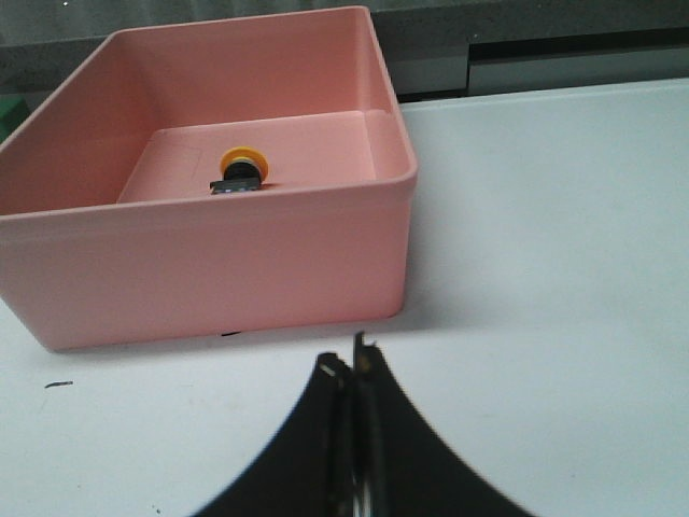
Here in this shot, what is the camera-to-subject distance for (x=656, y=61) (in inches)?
21.72

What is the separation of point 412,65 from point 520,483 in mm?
431

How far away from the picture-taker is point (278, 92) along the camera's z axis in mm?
532

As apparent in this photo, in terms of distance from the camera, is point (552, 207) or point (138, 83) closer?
point (552, 207)

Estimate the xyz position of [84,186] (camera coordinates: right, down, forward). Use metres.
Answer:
(-0.190, -0.044, 0.396)

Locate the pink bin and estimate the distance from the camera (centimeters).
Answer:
(215, 259), 27.5 centimeters

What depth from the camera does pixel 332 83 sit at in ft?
1.734

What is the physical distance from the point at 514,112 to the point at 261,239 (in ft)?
1.148

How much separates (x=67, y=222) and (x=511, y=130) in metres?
0.386

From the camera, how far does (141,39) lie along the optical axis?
1.623 ft

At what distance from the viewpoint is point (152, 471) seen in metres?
0.254

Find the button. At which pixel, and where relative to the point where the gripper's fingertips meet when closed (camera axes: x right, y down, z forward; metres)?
(241,172), offset (-0.079, -0.088, 0.289)

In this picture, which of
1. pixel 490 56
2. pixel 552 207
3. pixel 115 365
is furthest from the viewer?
pixel 490 56

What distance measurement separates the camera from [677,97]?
20.31 inches

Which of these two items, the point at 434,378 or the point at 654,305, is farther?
the point at 654,305

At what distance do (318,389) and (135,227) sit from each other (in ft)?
0.638

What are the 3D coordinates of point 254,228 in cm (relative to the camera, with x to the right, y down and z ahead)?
(-4.3, -0.9, 26.3)

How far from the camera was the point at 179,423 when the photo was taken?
27.3 centimetres

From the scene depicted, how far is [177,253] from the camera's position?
0.272 metres
